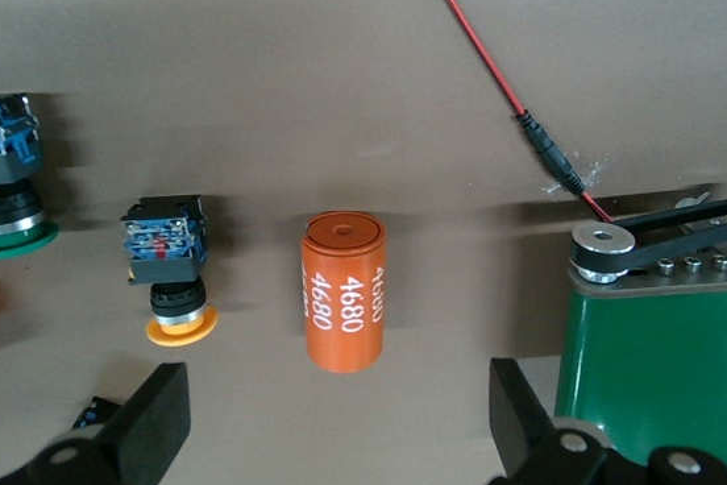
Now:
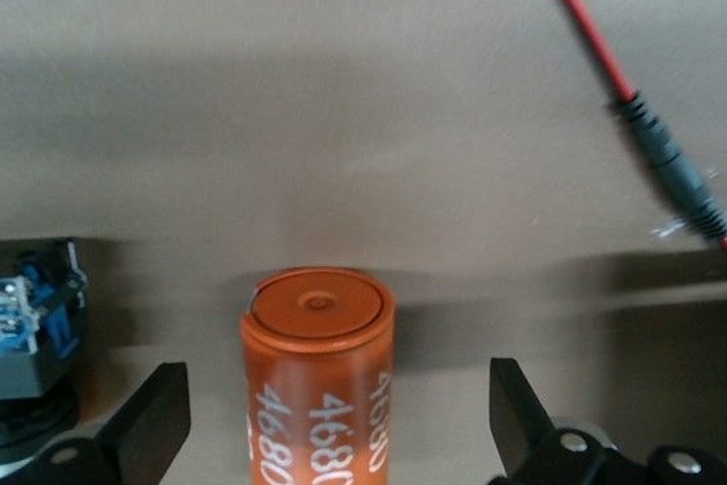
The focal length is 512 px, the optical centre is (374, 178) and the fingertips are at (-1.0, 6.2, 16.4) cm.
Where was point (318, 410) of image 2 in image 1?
[345, 285]
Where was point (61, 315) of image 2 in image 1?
[198, 238]
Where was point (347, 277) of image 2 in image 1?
[359, 216]
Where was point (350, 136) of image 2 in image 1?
[359, 136]
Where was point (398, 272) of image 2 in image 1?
[388, 213]
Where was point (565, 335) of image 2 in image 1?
[491, 251]
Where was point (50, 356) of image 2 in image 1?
[196, 260]
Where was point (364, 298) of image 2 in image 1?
[369, 228]
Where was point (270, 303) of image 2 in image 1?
[317, 230]
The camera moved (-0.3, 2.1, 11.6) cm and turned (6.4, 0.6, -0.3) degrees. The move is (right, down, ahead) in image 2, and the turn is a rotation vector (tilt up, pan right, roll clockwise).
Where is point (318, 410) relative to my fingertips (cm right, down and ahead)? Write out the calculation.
In image 1: (345, 285)
Lens distortion: small
With the camera's turn undone = (345, 285) rotated by (-6.4, -0.6, 0.3) degrees = (338, 346)
Parallax in y = 346 - 410 = -64 px
Pixels from centre = 346 - 178 = 168 px
Depth = (focal length × move down - pixels from centre × move ahead) / parallax = (512 × 2.1 - 168 × 11.6) / (-64) = (1075.2 - 1948.8) / (-64) = -873.6 / (-64) = 13.7 cm
Right of the camera = (x - centre x) × depth / focal length = (318 - 374) × 13.7 / 512 = -1.5 cm
Down from the camera = (y - centre y) × depth / focal length = (410 - 178) × 13.7 / 512 = 6.2 cm
From the fingertips = (right, down, depth) - fingertips = (-1.5, 6.2, 13.7) - (-1.0, 6.2, 16.4) = (-0.5, 0.0, -2.7) cm
Between the fingers? maybe
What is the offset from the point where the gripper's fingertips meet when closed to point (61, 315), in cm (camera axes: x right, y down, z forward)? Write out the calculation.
In image 1: (198, 238)
Lens distortion: small
With the camera's turn undone = (198, 238) rotated by (-6.4, -0.6, 0.3) degrees = (188, 296)
Parallax in x = 188 - 61 = 127 px
Pixels from centre = 188 - 374 = -186 px
Depth = (focal length × move right - pixels from centre × move ahead) / parallax = (512 × (-0.3) - (-186) × 11.6) / 127 = (-153.6 - (-2157.6)) / 127 = 2004 / 127 = 15.8 cm
Right of the camera ≈ -9.8 cm
Down from the camera ≈ 4.3 cm
From the fingertips = (right, down, depth) - fingertips = (-9.8, 4.3, 15.8) - (-1.0, 6.2, 16.4) = (-8.8, -1.9, -0.6) cm
Between the fingers? no
